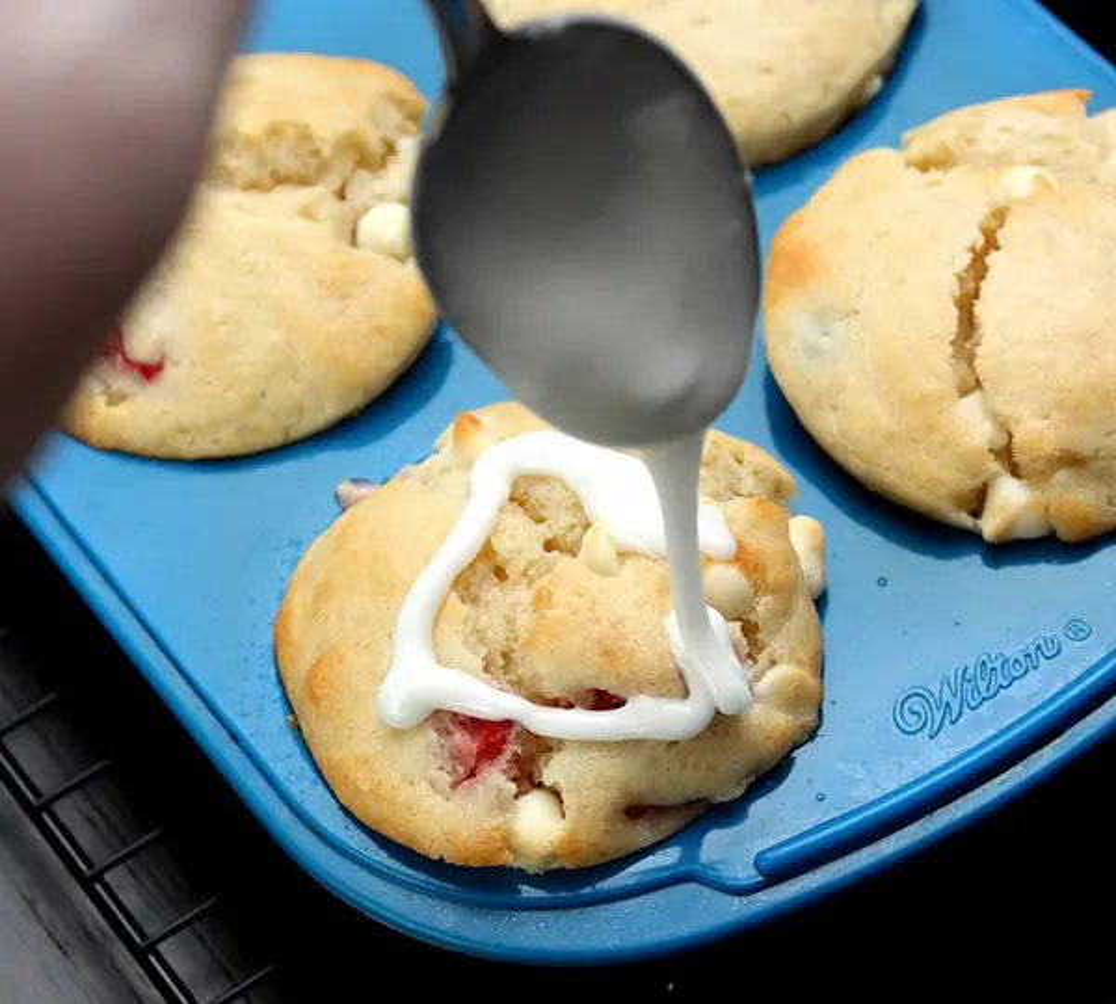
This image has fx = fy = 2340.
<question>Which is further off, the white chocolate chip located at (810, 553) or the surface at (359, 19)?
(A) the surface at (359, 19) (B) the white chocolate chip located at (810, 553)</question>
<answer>A</answer>
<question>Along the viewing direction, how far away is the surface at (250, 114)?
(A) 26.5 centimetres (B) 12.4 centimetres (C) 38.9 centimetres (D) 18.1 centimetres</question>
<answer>C</answer>
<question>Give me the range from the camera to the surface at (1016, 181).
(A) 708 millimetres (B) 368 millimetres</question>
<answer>B</answer>
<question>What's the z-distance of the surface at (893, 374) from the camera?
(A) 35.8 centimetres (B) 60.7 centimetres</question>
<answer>A</answer>
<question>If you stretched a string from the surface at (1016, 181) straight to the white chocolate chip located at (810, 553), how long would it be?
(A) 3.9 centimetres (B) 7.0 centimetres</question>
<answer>B</answer>
